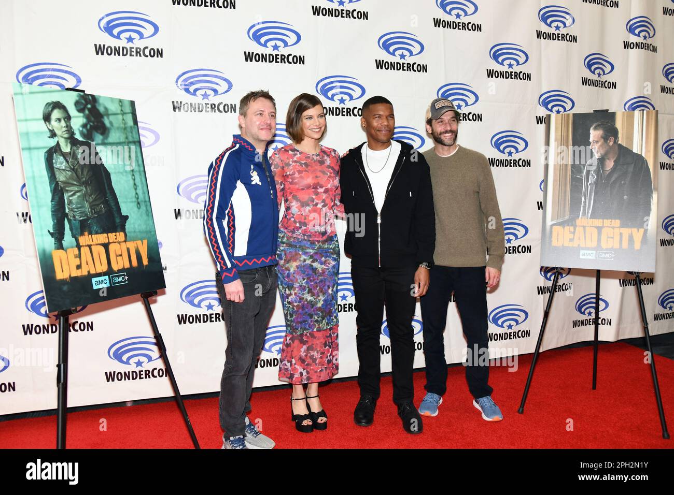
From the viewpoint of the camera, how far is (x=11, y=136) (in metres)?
2.84

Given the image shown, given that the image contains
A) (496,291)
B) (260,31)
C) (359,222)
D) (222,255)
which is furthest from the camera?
(496,291)

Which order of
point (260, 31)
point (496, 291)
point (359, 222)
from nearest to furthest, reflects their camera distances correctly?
point (359, 222) → point (260, 31) → point (496, 291)

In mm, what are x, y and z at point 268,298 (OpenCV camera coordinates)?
(-364, 273, 2404)

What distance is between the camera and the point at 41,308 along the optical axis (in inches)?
117

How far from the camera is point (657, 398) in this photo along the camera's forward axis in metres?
2.52

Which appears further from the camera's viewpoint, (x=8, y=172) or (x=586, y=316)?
(x=586, y=316)

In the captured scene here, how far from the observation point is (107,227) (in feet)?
6.77

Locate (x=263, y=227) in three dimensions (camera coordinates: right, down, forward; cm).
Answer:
(-38, -10, 231)

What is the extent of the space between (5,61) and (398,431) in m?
3.29

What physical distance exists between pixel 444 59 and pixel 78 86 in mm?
2679

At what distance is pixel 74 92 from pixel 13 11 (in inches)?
55.4

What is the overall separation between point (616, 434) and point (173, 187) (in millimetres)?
3141

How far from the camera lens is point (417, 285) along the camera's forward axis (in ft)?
8.50

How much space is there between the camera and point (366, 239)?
2586 millimetres

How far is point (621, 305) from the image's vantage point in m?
4.22

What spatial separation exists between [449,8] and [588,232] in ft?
6.86

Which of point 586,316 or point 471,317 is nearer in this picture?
point 471,317

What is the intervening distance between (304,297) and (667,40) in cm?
435

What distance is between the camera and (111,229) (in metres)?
2.08

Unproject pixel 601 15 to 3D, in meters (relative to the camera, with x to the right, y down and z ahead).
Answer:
(2.35, -2.07, 4.00)
